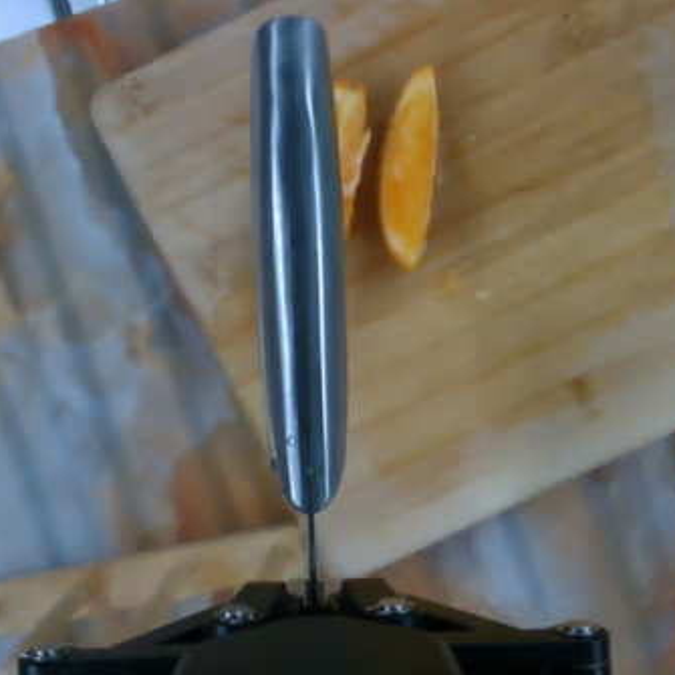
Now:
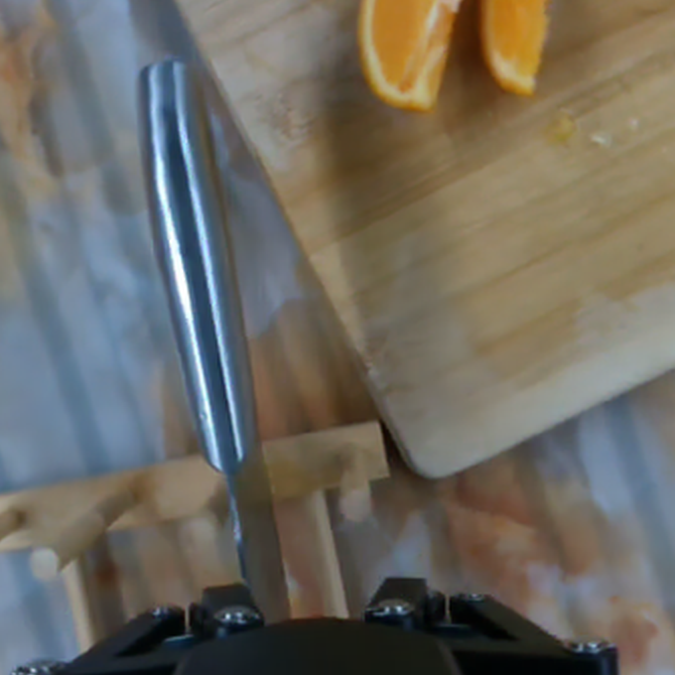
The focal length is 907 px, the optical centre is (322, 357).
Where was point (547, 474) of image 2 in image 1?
[449, 574]
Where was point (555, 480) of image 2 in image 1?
[457, 579]
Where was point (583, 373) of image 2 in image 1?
[470, 494]
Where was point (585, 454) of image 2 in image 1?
[482, 557]
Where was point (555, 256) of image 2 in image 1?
[446, 393]
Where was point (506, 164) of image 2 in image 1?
[405, 313]
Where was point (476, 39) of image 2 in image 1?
[374, 212]
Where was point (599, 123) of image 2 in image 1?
[481, 282]
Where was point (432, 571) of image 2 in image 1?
hidden
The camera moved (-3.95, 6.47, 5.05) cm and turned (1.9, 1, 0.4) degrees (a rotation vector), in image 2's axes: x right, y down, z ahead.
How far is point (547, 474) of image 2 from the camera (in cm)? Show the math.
In image 1: (449, 574)
Lens distortion: small
Without the rotation = (449, 574) rotated by (-1.9, -1, -0.4) degrees = (436, 605)
Shift in y = 605 - 474 = 131 px
Pixels from centre = 605 - 357 = 248 px
Depth = (focal length · move down - pixels from centre · move ahead) / shift = (907 · 6.47 - 248 · 5.05) / 131 = (5868.29 - 1252.4) / 131 = 4615.89 / 131 = 35.2 cm
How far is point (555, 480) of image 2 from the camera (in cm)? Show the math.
In image 1: (457, 579)
Lens distortion: small
Without the rotation = (457, 579) rotated by (-1.9, -1, -0.4) degrees = (444, 610)
Shift in y = 610 - 480 = 130 px
Pixels from centre = 610 - 357 = 253 px
Depth = (focal length · move down - pixels from centre · move ahead) / shift = (907 · 6.47 - 253 · 5.05) / 130 = (5868.29 - 1277.65) / 130 = 4590.64 / 130 = 35.3 cm
